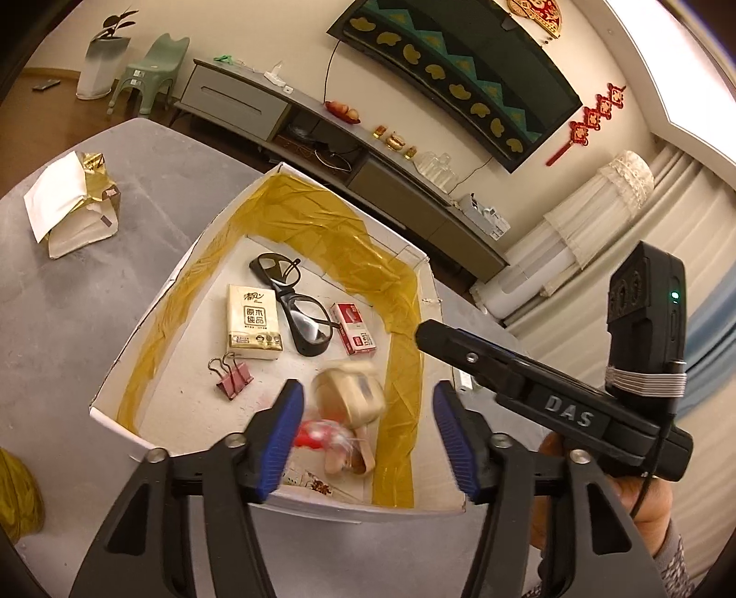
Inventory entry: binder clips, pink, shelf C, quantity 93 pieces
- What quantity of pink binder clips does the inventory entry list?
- The entry lists 93 pieces.
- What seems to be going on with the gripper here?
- A hand-held gripper seems to be picking up or dropping small items in an open box.
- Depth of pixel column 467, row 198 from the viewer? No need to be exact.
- 1746 mm.
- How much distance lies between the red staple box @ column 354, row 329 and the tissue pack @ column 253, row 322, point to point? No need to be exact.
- 136 mm.
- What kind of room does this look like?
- It looks like a living room, with a television on the wall and a low cabinet beneath it.
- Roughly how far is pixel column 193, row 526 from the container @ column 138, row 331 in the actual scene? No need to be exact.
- 159 mm.
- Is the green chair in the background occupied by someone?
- No, it's empty.
